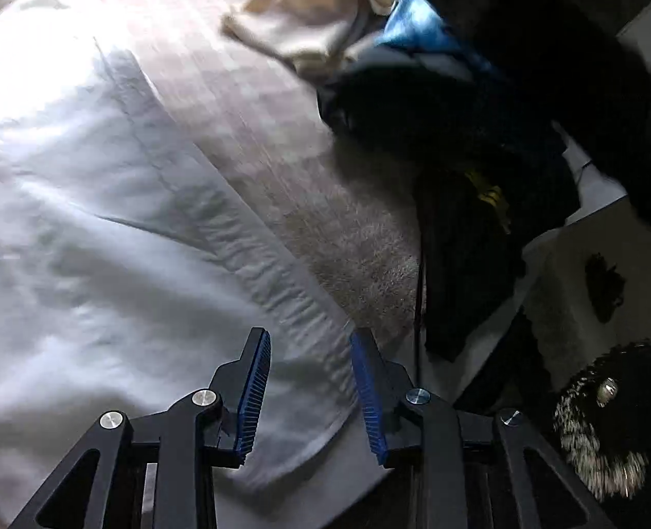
1. Looking at this photo, what's the depth of the surface at [381, 64]? Use cm.
about 19.2 centimeters
2. Give me the depth of the surface at [399, 133]. Use cm.
about 22.5 centimeters
3. The surface at [376, 124] or the surface at [393, 422], which one's closer?
the surface at [393, 422]
